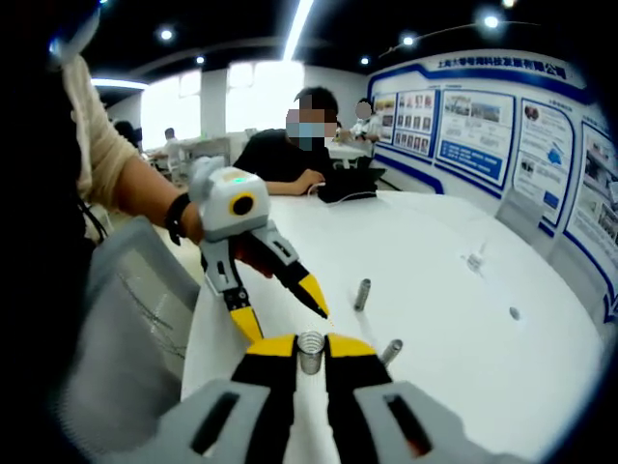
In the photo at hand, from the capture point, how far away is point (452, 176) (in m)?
2.07

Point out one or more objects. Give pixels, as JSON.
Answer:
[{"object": "spring", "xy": [309, 350]}]

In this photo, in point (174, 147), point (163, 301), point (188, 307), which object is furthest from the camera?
point (174, 147)

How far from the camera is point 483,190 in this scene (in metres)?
1.62

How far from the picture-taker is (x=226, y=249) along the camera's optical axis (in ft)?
0.66

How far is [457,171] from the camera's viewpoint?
1.97 meters

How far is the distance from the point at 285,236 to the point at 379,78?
14.992ft

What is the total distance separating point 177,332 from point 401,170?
3.71m

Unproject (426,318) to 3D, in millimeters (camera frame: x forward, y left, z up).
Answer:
(272, -183, -127)

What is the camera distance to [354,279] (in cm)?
35.0

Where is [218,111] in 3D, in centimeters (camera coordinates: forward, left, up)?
(351.4, 207.7, 283.9)

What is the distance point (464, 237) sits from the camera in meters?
0.51

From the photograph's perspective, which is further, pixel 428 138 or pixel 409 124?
pixel 409 124

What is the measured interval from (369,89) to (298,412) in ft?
17.08

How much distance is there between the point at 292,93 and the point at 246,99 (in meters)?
1.00

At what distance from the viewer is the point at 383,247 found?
442 mm

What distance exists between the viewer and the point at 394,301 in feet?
1.01

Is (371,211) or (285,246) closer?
(285,246)
